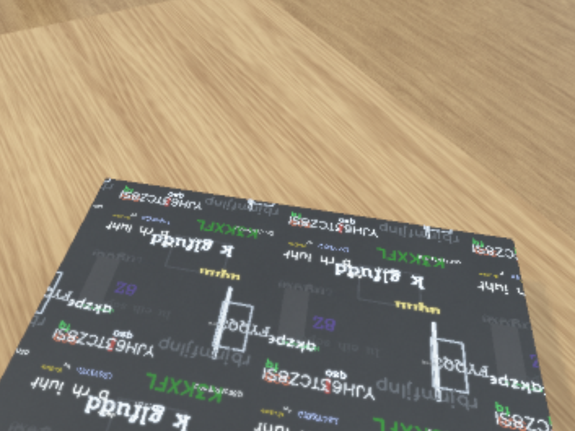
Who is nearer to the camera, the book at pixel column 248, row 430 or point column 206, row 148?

The book at pixel column 248, row 430.

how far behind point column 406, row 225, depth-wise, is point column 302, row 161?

0.062 m.

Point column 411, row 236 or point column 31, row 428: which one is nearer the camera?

Point column 31, row 428.

